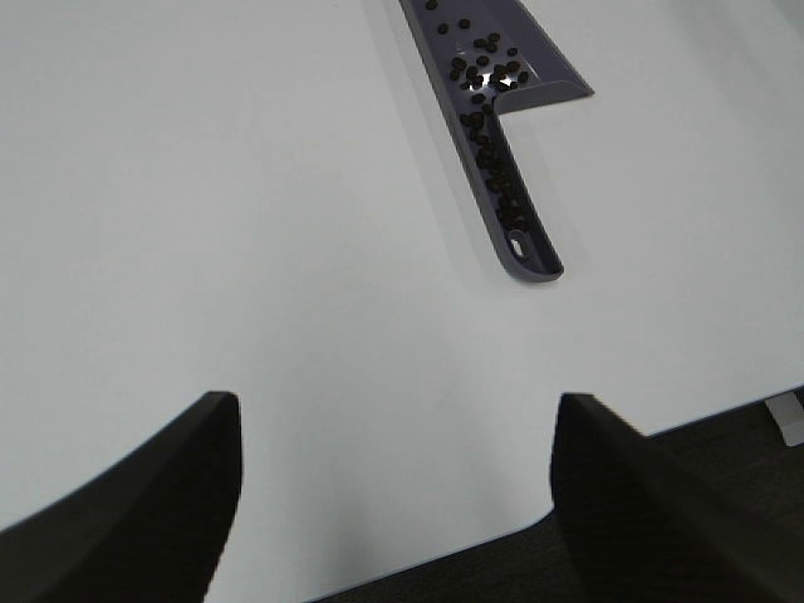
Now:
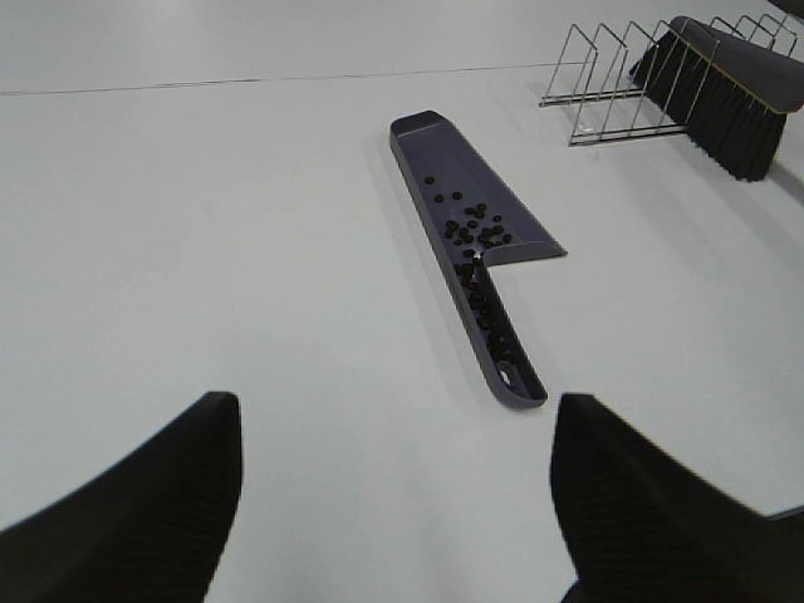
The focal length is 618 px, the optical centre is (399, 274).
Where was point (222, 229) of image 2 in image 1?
[189, 78]
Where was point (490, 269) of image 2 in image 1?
[502, 117]
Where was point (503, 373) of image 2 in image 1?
[514, 243]
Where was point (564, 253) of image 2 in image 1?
[591, 92]
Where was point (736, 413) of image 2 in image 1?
[774, 276]
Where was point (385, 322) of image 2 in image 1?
[381, 186]
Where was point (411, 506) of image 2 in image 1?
[413, 390]
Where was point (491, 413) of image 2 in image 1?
[501, 287]
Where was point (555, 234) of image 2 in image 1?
[580, 68]
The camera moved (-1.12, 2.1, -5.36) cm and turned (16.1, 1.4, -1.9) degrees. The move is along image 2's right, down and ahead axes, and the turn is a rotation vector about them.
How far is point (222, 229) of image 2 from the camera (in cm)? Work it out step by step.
Same point in image 1: (189, 78)
Lens distortion: small
Without the rotation = (189, 78) rotated by (-16.1, -1.4, 1.9) degrees = (186, 250)
Shift in x = 186 - 222 = -36 px
Pixels from centre = 186 - 399 = -213 px
Depth = (focal length · move right - pixels from centre · move ahead) / shift = (618 · (-1.12) - (-213) · (-5.36)) / (-36) = (-692.16 - 1141.68) / (-36) = -1833.84 / (-36) = 50.9 cm
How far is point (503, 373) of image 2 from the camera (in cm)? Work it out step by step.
Same point in image 1: (514, 243)
Lens distortion: small
Without the rotation = (514, 243) rotated by (-16.1, -1.4, 1.9) degrees = (499, 423)
Shift in y = 423 - 373 = 50 px
Pixels from centre = 423 - 274 = 149 px
Depth = (focal length · move down - pixels from centre · move ahead) / shift = (618 · 2.1 - 149 · (-5.36)) / 50 = (1297.8 - (-798.64)) / 50 = 2096.44 / 50 = 41.9 cm
